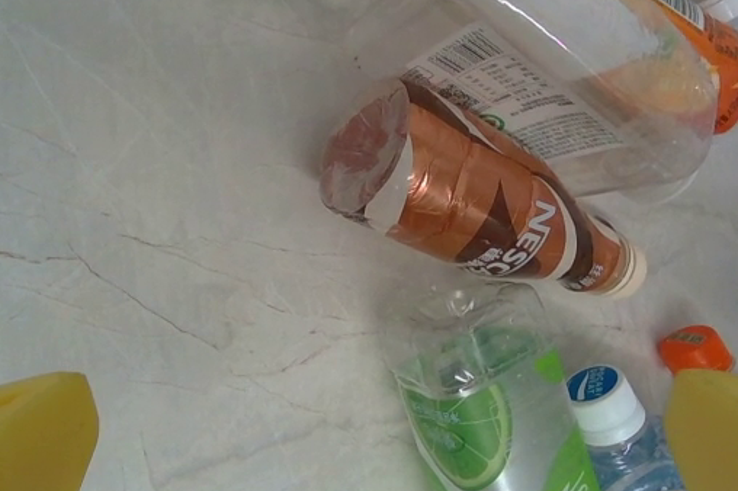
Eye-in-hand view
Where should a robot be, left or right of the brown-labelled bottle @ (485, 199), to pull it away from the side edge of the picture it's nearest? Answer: Left
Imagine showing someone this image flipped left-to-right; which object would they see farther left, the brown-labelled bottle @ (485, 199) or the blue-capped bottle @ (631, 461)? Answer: The blue-capped bottle
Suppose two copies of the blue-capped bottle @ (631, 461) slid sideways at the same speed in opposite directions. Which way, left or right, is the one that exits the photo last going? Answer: Left
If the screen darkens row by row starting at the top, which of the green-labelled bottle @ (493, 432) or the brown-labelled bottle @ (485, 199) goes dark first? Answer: The brown-labelled bottle
